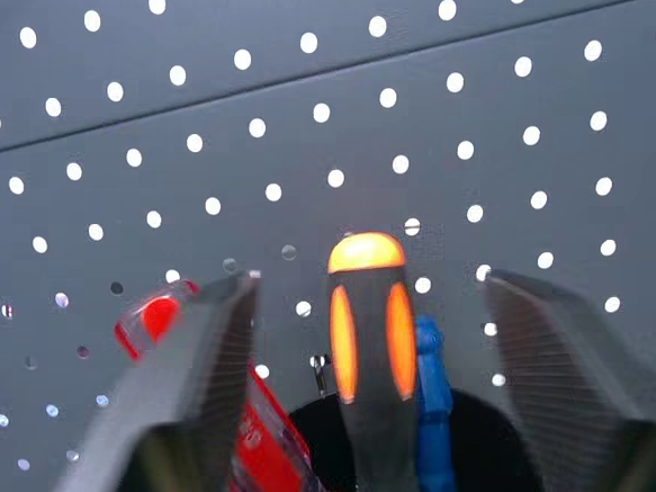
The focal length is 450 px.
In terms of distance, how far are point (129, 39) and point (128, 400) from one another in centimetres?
15.2

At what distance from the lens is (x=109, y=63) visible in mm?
170

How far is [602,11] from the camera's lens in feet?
0.495

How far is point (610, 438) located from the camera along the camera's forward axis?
0.062 m

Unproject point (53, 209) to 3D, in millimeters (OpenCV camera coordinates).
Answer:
(-109, -14, 177)

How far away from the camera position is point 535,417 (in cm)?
8.1

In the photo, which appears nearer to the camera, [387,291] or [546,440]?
[546,440]

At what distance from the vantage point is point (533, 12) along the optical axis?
154mm

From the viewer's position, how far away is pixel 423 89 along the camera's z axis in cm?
16.1

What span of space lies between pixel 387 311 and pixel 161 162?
0.365ft

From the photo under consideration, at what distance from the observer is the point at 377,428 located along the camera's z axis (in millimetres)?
111

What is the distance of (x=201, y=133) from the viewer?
171 millimetres

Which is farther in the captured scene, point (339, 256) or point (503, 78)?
point (503, 78)

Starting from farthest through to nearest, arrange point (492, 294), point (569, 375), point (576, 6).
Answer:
point (576, 6) → point (492, 294) → point (569, 375)

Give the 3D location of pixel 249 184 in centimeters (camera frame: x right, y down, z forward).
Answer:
(-3.0, -2.4, 17.2)

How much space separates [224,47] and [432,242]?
4.25 inches

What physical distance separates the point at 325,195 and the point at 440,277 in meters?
0.054
